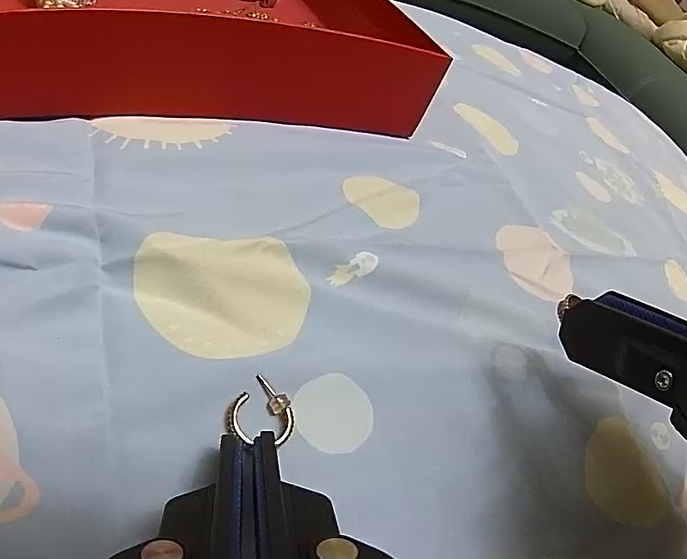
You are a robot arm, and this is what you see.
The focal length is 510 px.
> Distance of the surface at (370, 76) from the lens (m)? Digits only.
0.218
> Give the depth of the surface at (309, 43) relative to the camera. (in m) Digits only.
0.195
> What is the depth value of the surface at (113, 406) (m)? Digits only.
0.117
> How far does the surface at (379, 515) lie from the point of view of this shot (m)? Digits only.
0.125
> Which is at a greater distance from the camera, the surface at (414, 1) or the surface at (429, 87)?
surface at (414, 1)
